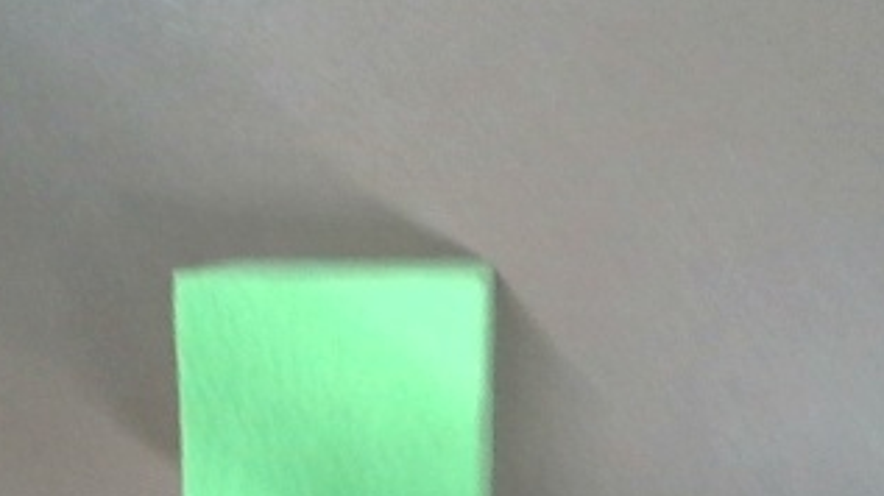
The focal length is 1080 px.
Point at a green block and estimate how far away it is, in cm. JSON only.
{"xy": [336, 380], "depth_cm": 20.5}
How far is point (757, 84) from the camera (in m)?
0.25
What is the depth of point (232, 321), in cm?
20.6
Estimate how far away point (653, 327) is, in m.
0.26
